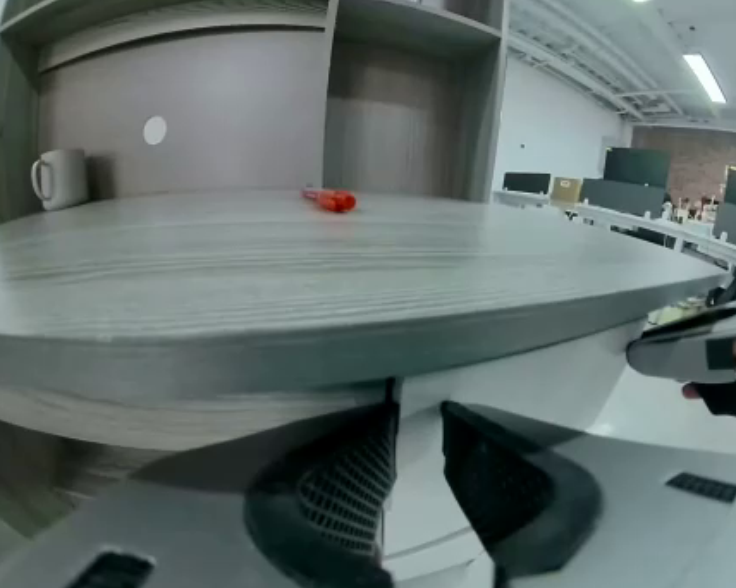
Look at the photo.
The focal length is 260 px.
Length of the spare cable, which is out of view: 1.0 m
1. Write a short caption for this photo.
Gripper facing a wood-grain desk
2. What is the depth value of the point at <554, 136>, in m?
2.8 m
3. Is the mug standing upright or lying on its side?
The mug is standing upright.
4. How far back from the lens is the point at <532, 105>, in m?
2.6 m
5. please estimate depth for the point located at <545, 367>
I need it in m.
0.1 m
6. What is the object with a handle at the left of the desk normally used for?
Holding drinks
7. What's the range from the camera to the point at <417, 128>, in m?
0.4 m
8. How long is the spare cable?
The spare cable is 1.0 m long.
